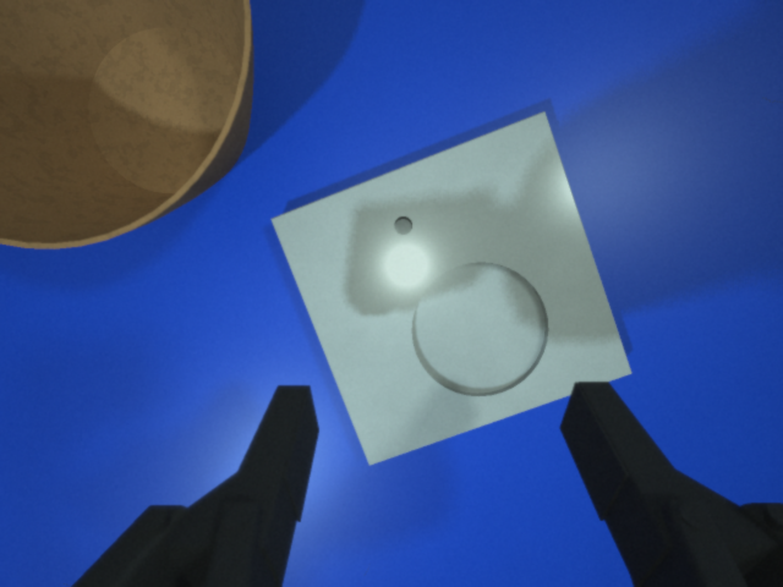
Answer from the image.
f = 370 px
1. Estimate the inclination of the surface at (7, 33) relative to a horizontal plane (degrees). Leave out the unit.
67
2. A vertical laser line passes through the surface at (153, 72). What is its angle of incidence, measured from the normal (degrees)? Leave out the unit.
0
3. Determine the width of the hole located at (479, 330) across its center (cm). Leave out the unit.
5.3
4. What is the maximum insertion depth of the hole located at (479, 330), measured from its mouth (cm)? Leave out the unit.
0.3
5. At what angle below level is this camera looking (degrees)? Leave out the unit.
85
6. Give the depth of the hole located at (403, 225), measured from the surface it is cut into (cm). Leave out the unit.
0.9
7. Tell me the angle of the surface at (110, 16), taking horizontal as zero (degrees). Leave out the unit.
66
